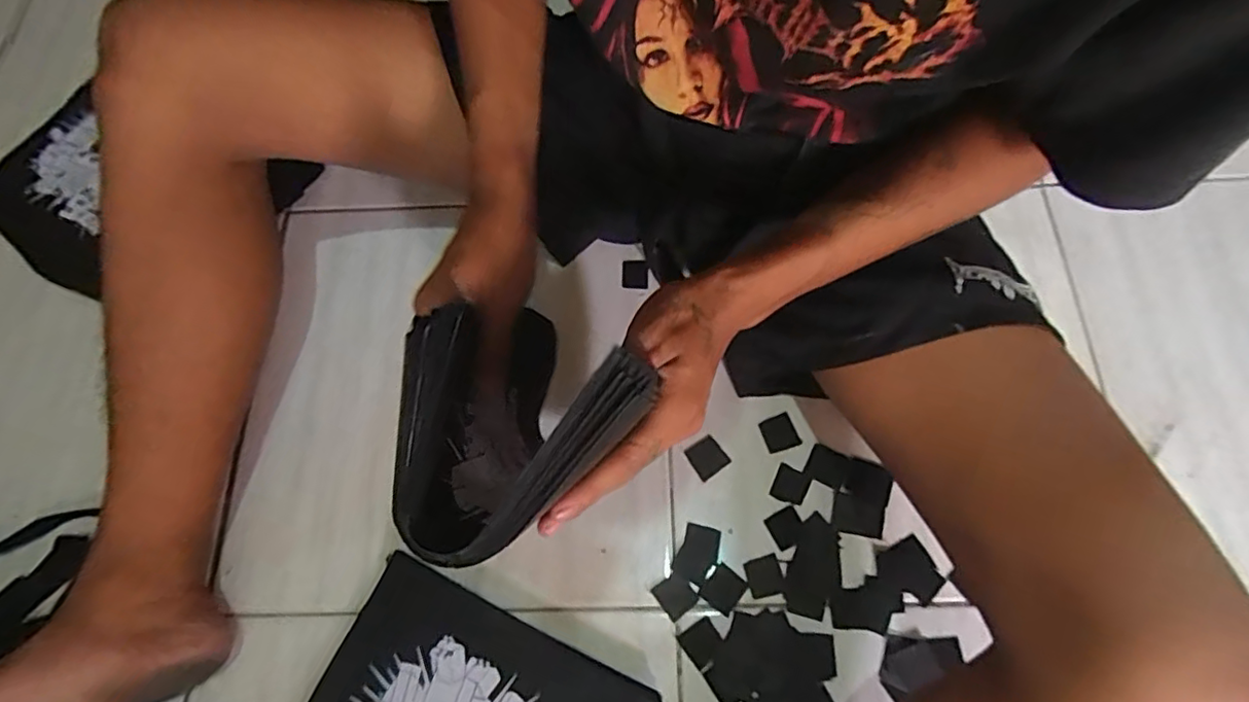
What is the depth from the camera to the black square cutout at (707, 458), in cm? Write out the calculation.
Edge pixels: (693, 443), (717, 473)
True size parallel to the image plane ≈ 3.5 cm
Size in pixels = √((717 - 693)² + (473 - 443)²) = 38 px
Focal length ≈ 600 px
Distance from the camera = focal length · true size / size in pixels = 600 · 3.5 / 38 = 55.3 cm
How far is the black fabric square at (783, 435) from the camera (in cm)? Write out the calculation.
Edge pixels: (773, 416), (786, 449)
True size parallel to the image plane ≈ 3.3 cm
Size in pixels = √((786 - 773)² + (449 - 416)²) = 35 px
Distance from the camera = focal length · true size / size in pixels = 600 · 3.3 / 35 = 56.6 cm
